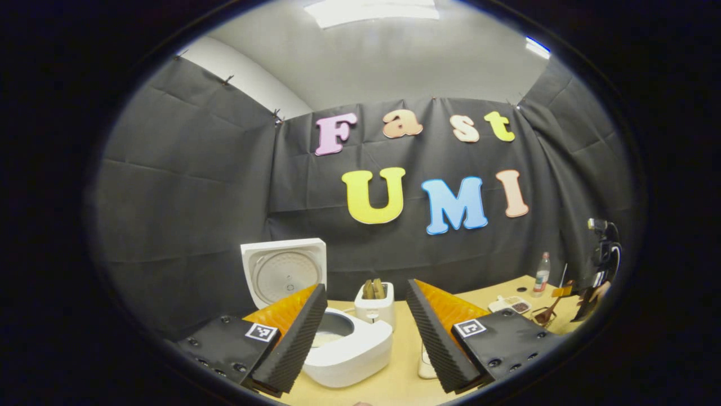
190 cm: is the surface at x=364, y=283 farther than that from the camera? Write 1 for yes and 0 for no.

0

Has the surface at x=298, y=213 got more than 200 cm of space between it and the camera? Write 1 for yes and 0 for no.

0

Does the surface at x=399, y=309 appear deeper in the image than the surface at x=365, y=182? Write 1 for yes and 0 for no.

0

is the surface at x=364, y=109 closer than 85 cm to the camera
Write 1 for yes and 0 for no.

0

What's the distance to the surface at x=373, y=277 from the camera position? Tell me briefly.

Maybe 90.6 cm.

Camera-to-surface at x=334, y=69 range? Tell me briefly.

Around 191.4 cm.

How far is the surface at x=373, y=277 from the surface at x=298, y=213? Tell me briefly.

approx 62.4 cm

